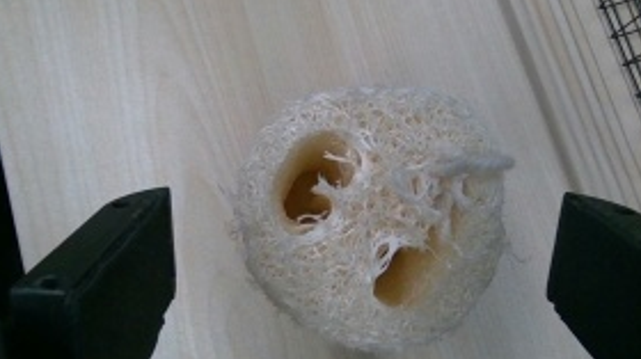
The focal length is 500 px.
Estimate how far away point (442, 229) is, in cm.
10.8
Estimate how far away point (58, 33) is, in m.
0.199
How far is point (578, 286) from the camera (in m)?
0.089
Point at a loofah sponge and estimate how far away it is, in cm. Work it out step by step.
Pixel: (369, 195)
Endpoints: (236, 219), (500, 219)
Span in pixels = 500 − 236 = 264 px
Physical span ≈ 5.8 cm
Depth = focal length × physical span / span in pixels = 500 × 5.8 / 264 = 11.0 cm
